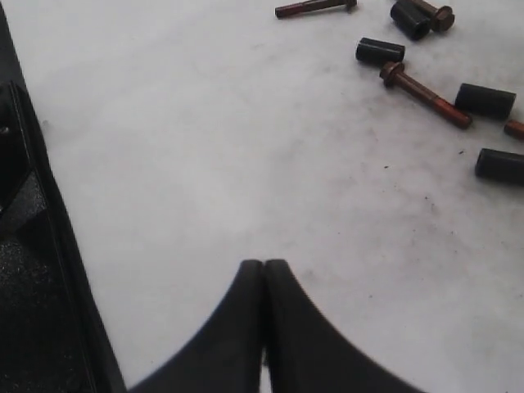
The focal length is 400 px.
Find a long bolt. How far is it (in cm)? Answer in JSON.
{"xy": [394, 75], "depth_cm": 31.1}
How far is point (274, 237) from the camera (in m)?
0.27
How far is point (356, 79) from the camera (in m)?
0.33
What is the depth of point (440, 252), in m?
0.24
